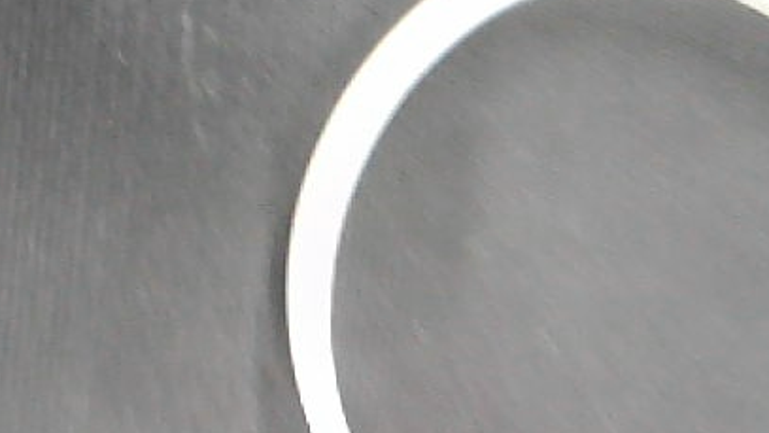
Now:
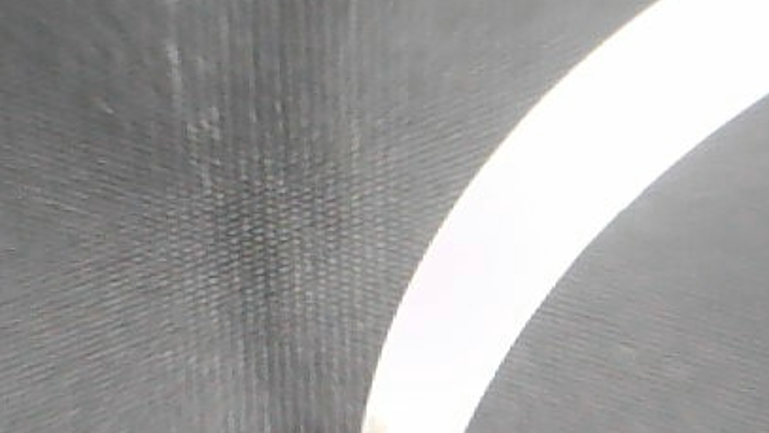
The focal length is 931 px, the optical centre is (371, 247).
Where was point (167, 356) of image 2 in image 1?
[139, 286]
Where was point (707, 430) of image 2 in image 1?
[608, 419]
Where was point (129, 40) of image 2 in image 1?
[151, 4]
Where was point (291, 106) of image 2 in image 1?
[281, 80]
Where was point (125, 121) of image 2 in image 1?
[136, 73]
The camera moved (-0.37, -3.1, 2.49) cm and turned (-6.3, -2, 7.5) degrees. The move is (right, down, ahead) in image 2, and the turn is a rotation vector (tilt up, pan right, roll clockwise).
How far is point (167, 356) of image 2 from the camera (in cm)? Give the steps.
In image 1: (139, 286)
Lens distortion: small
Corrected for the turn = (139, 286) rotated by (6.3, 2, -7.5) degrees = (174, 212)
Shift in y = 212 − 356 = -144 px
Pixels from centre = 212 − 247 = -35 px
Depth = (focal length × move down − pixels from centre × move ahead) / shift = (931 × (-3.1) − (-35) × 2.49) / (-144) = (-2886.1 − (-87.15)) / (-144) = -2798.95 / (-144) = 19.4 cm
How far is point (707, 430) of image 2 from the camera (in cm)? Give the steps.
In image 1: (608, 419)
Lens distortion: small
Corrected for the turn = (608, 419) rotated by (6.3, 2, -7.5) degrees = (654, 282)
Shift in y = 282 − 430 = -148 px
Pixels from centre = 282 − 247 = 35 px
Depth = (focal length × move down − pixels from centre × move ahead) / shift = (931 × (-3.1) − 35 × 2.49) / (-148) = (-2886.1 − 87.15) / (-148) = -2973.25 / (-148) = 20.1 cm
